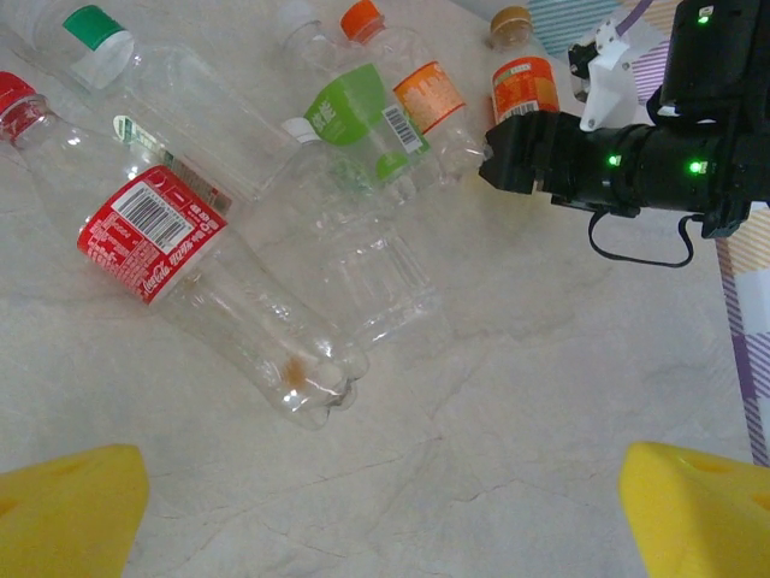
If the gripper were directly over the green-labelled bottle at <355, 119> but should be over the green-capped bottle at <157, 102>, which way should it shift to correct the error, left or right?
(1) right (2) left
(2) left
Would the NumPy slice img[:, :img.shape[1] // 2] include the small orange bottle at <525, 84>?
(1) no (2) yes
(1) no
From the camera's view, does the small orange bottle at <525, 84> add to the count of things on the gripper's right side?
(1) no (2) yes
(2) yes
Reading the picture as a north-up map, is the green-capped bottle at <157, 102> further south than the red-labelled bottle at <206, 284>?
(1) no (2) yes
(1) no
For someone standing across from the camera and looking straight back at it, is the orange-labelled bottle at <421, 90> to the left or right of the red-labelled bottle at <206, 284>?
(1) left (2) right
(1) left
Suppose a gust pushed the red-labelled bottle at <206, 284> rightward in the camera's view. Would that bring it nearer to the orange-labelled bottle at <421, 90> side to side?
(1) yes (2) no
(1) yes
